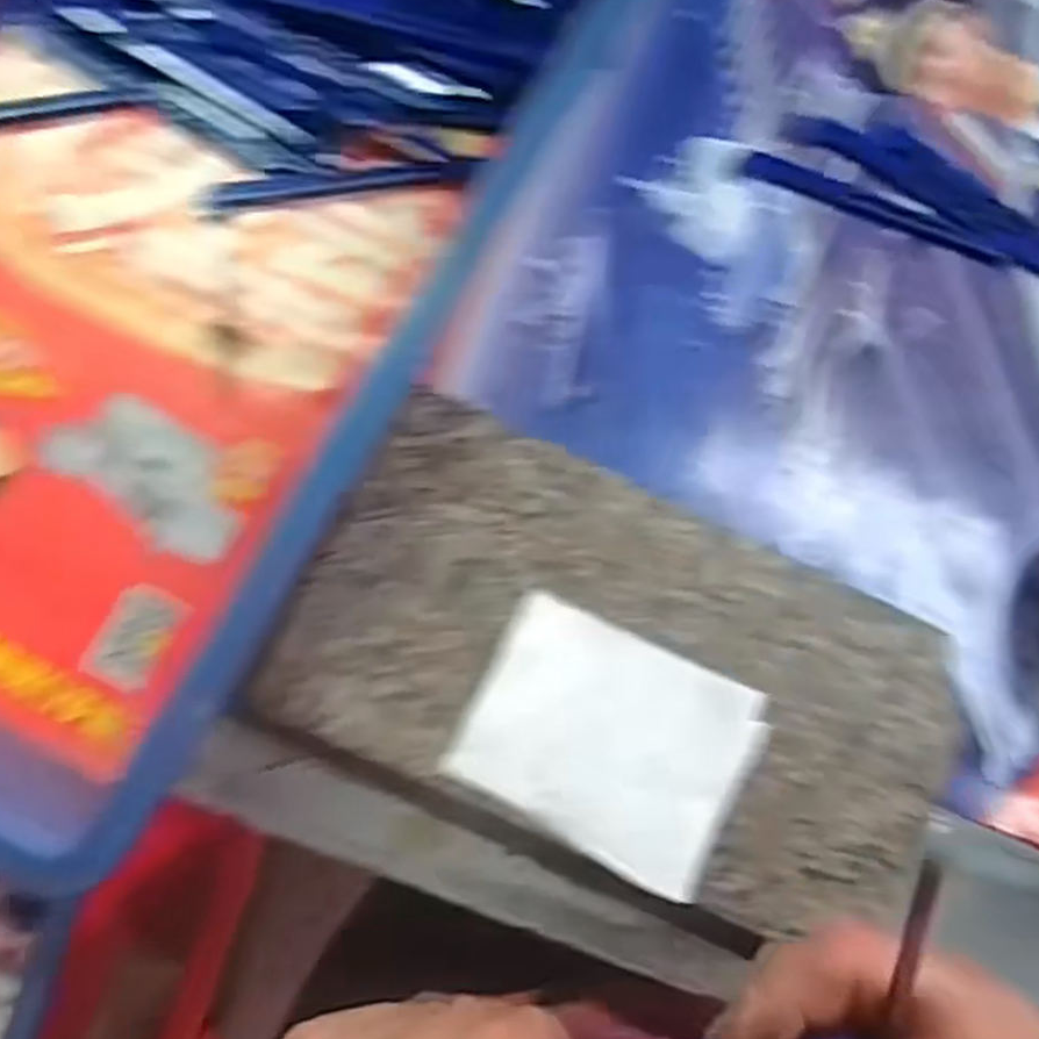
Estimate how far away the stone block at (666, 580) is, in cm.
33.6
